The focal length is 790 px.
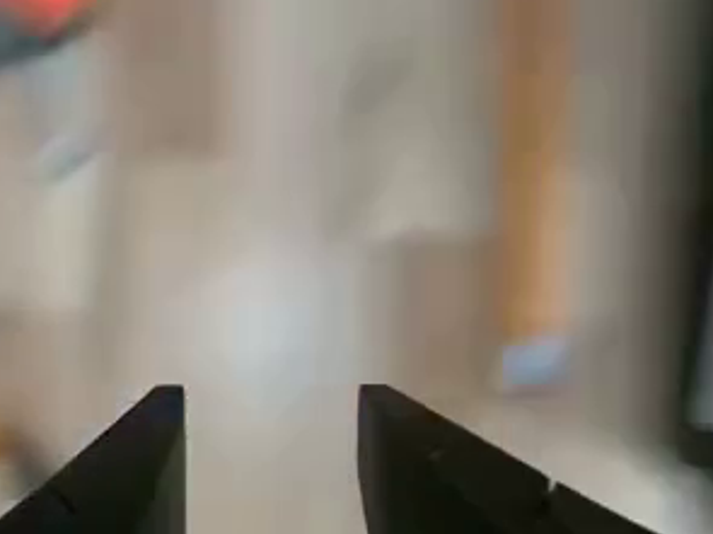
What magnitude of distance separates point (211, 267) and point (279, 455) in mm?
62

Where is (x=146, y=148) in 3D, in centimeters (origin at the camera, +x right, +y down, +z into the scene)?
(-6.0, -3.4, 21.6)

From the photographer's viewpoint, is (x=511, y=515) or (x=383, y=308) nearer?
(x=511, y=515)

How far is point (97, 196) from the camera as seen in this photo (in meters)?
0.219

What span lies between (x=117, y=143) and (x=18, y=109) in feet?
0.101

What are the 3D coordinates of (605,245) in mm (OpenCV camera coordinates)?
(65, -6, 226)

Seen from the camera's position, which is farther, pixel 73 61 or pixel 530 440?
pixel 530 440

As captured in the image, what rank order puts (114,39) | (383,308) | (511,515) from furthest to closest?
(383,308) > (114,39) > (511,515)

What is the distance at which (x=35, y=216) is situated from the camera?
8.65 inches

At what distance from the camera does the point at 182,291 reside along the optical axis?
227mm

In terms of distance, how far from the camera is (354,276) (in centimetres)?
22.7

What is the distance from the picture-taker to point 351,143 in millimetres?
218

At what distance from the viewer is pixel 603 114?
0.716ft

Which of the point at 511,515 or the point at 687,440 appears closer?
the point at 511,515

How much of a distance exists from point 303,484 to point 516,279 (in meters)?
0.088

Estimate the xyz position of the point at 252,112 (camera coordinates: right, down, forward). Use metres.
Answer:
(-0.029, -0.043, 0.215)

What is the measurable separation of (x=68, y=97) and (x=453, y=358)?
133 mm

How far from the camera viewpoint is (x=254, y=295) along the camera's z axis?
0.747 feet

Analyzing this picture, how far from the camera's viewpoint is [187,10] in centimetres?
20.8

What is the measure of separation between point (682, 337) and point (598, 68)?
7.7cm

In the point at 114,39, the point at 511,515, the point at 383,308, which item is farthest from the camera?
the point at 383,308

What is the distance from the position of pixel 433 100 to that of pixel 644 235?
0.219ft

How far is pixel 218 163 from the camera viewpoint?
0.218 metres
